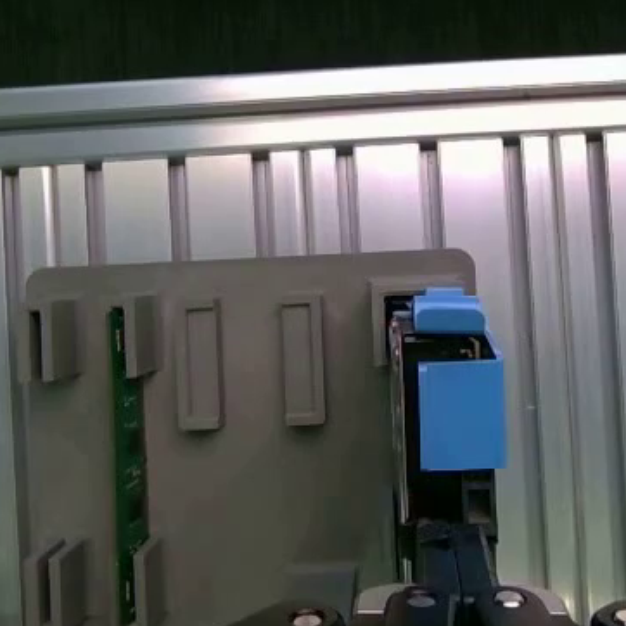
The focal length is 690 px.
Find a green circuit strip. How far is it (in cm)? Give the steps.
Pixel: (132, 490)
Edges: (125, 336), (133, 619)
Apparent span = √((133 − 125)² + (619 − 336)²) = 283 px
Real span ≈ 12.2 cm
Depth = focal length × real span / apparent span = 690 × 12.2 / 283 = 29.7 cm
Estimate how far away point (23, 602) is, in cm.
31.5
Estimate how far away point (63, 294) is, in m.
0.308
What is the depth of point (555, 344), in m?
0.324
